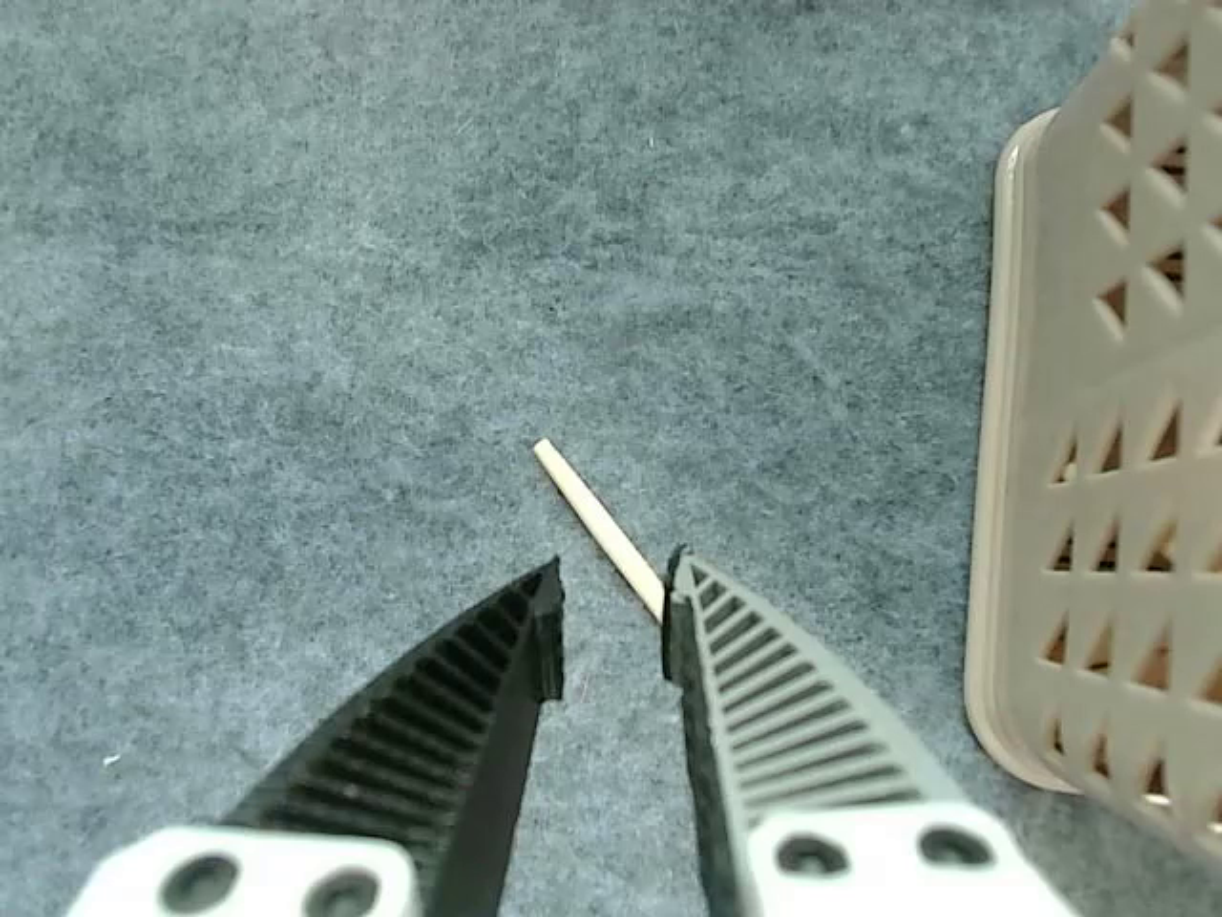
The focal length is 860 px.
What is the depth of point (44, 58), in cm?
21.1
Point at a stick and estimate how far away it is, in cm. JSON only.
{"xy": [634, 568], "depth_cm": 18.2}
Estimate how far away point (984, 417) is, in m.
0.182
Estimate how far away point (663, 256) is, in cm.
19.3
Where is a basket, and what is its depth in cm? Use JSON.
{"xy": [1093, 677], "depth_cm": 12.9}
